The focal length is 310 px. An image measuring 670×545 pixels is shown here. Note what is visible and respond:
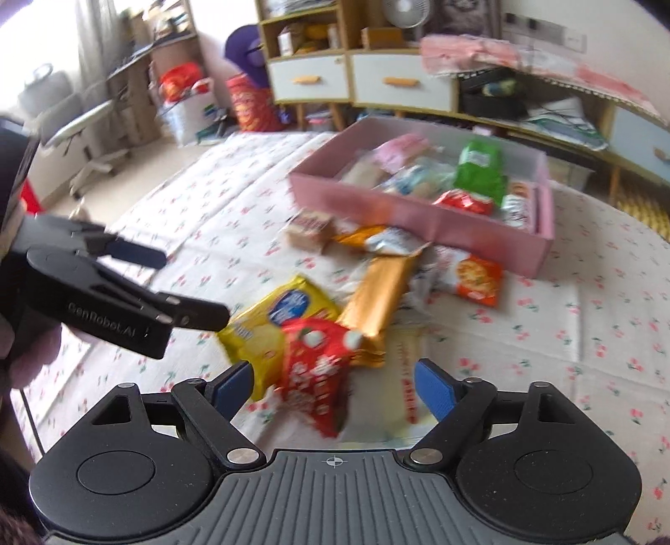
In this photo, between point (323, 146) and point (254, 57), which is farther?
point (254, 57)

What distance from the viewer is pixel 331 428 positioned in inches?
6.40

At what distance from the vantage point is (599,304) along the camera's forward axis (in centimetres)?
20.4

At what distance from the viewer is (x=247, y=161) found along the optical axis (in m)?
0.446

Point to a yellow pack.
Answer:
(277, 319)

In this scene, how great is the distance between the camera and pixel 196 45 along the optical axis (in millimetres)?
1388

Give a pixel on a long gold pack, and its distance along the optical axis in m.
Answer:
(377, 294), 0.210 m

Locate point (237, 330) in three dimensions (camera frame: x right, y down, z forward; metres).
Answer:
(-0.065, 0.028, 0.199)

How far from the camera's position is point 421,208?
247 mm

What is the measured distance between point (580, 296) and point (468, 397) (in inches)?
8.74

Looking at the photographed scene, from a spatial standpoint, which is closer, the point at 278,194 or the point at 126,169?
the point at 278,194

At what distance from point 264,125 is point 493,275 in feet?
4.842

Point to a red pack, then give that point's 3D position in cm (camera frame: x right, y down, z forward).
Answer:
(318, 369), at (-0.9, 4.3, 16.4)

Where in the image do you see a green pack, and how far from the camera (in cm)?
[480,168], 27.7 cm

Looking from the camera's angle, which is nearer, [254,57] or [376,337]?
[376,337]

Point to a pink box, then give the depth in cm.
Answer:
(419, 218), 25.6 cm

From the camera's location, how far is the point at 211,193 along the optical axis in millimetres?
394

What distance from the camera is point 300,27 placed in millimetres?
970

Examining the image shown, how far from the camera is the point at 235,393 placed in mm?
104

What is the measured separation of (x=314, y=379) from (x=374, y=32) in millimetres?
1122

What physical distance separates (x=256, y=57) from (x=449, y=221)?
135.3 cm

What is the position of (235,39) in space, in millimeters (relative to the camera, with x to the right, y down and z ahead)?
(-449, -1117, 1014)
